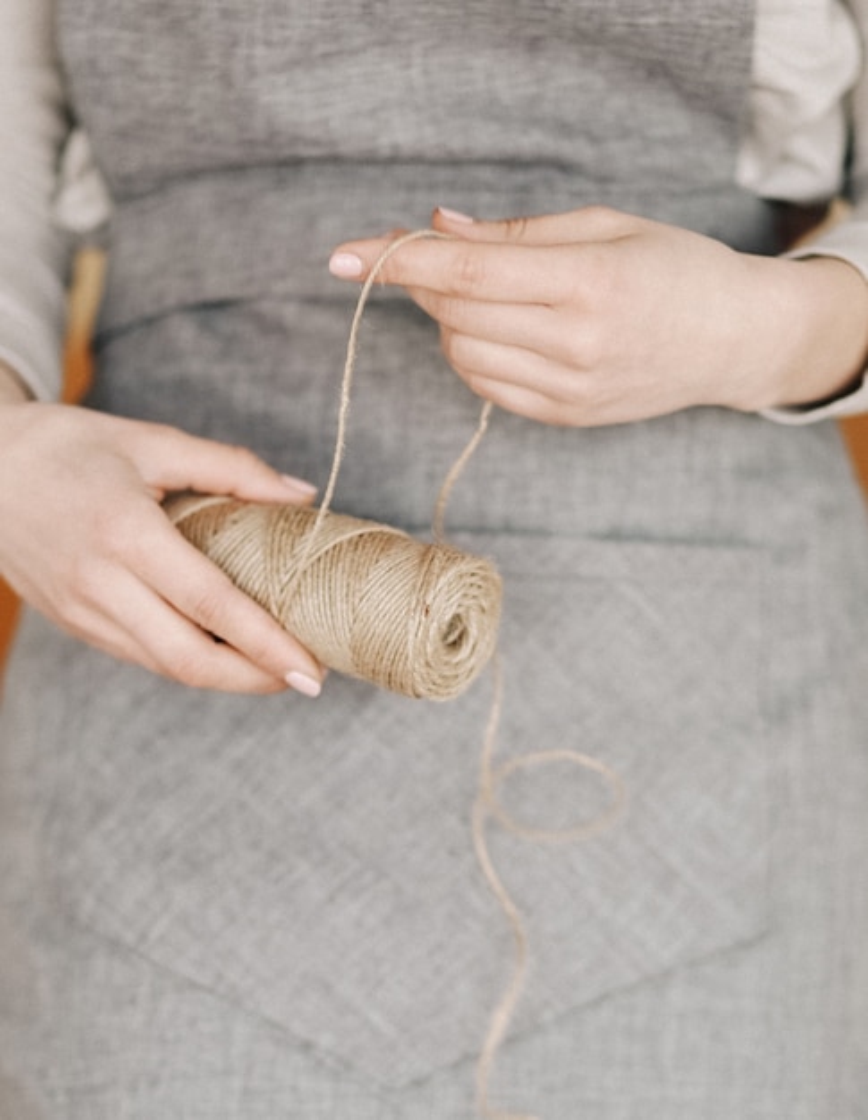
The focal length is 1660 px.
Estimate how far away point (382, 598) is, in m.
0.491
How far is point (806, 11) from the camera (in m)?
0.520
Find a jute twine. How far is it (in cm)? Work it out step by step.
Position in the image: (358, 591)
Edge pixels: (172, 512), (491, 652)
Apparent span = √((491 − 172)² + (652 − 512)²) = 348 px
Physical span ≈ 10.5 cm
Depth = focal length × physical span ÷ apparent span = 1660 × 10.5 ÷ 348 = 50.1 cm
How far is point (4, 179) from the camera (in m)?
0.588
